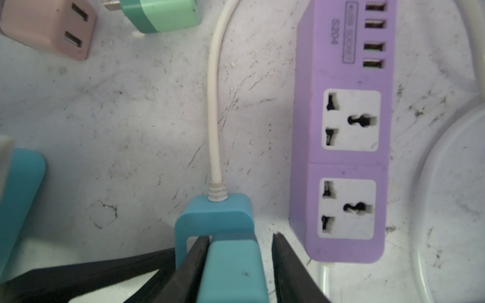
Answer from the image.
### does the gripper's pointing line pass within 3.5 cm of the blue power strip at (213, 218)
Yes

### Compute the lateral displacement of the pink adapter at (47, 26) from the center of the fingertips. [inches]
For the pink adapter at (47, 26): 4.7 in to the left.

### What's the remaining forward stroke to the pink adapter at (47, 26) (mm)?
Estimated 66 mm.

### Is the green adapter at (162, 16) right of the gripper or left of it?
My answer: left.

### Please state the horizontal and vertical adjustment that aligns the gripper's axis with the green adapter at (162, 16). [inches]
The in-plane displacement from the gripper axis to the green adapter at (162, 16) amounts to 1.9 in to the left and 4.3 in up.

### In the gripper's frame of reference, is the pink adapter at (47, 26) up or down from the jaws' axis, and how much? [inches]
The TCP, moving up or down in the gripper's frame to center on the pink adapter at (47, 26), needs to go 4.0 in up.

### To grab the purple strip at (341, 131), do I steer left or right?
It's right for the purple strip at (341, 131).

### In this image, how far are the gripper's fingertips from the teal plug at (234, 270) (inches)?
roughly 1.0 in

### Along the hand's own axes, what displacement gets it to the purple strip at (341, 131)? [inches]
Using the gripper's own axes, the move from the fingertips to the purple strip at (341, 131) is 2.4 in to the right, 1.9 in up and 1.3 in forward.

